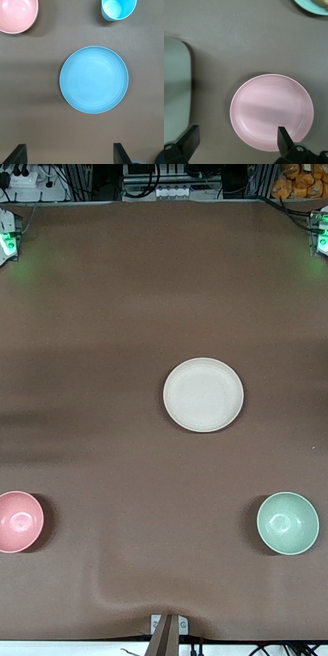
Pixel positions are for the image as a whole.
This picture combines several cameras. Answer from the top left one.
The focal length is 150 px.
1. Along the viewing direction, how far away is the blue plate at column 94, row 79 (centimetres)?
44.6cm
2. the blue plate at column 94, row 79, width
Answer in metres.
0.203m
